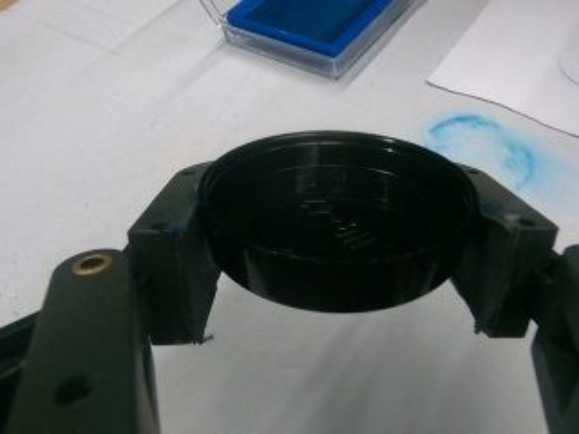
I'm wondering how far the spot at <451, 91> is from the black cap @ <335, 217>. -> 14.2 cm
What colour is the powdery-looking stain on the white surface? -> Blue
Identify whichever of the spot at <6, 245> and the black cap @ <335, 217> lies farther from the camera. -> the spot at <6, 245>
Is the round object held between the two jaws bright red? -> No, the round object between the jaws is black.
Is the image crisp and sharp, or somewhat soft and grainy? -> Somewhat soft and grainy
